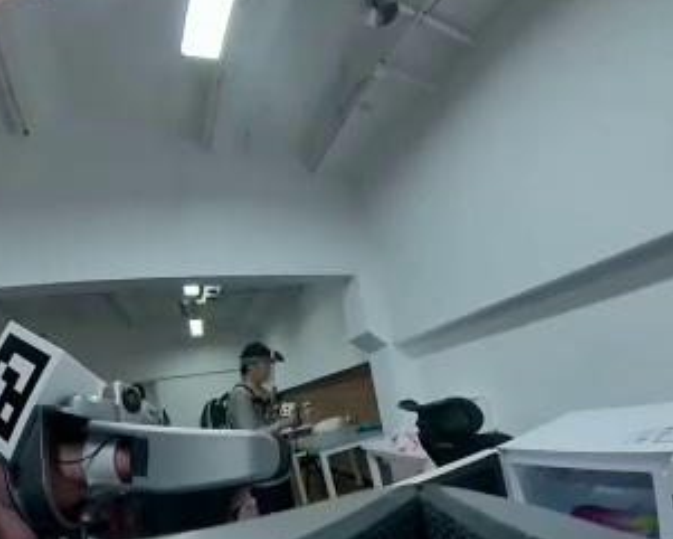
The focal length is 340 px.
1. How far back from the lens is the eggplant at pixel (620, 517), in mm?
Roughly 342 millimeters.
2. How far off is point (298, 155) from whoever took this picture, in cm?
Roughly 327 centimeters.
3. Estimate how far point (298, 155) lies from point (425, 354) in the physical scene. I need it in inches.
Roughly 85 inches.
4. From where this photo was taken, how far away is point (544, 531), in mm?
Roughly 56 millimeters.
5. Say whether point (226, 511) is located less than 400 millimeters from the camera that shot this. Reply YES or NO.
YES.
